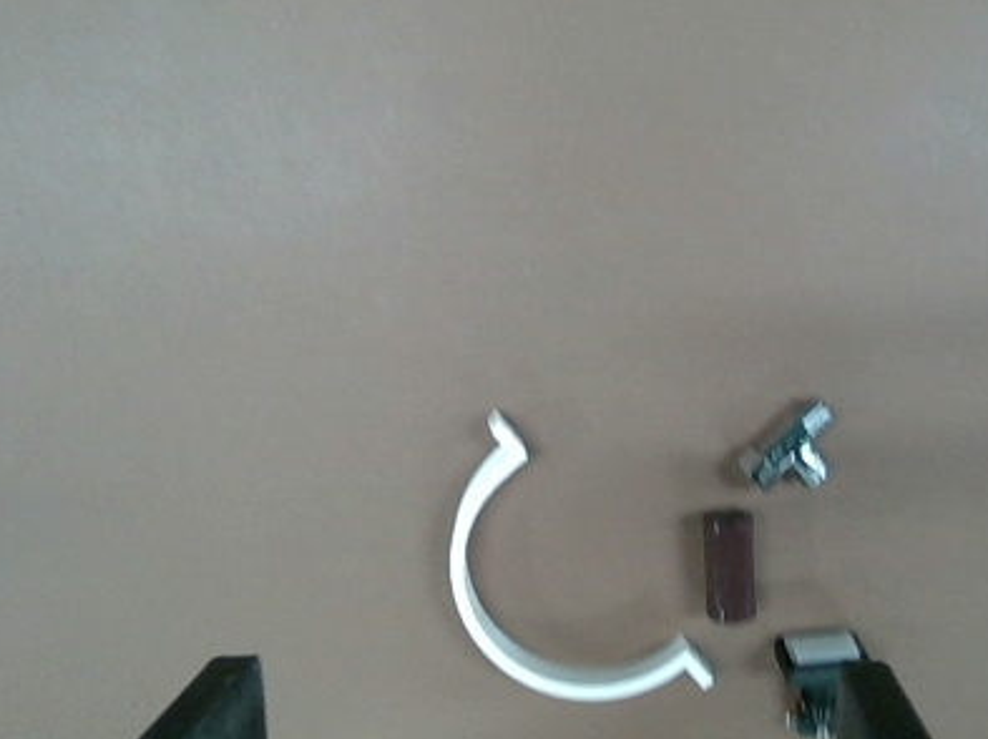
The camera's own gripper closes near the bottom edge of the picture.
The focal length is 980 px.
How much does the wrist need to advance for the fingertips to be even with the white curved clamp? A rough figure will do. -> 383mm
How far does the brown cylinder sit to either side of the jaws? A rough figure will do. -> right by 77mm
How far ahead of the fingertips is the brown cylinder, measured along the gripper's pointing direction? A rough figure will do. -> 381mm
